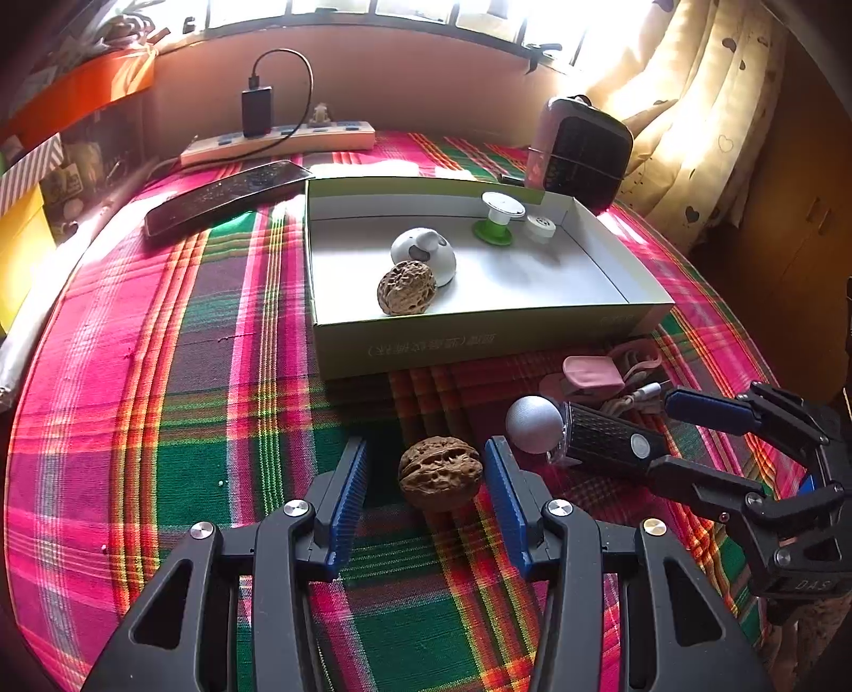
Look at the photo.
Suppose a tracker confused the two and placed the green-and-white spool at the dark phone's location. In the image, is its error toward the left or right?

Left.

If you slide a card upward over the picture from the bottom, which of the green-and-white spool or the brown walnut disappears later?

The green-and-white spool.

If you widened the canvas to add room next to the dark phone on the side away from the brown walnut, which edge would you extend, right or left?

Left.

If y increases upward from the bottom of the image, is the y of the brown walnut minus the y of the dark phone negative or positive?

Negative.

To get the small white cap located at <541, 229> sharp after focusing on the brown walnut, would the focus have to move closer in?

No.

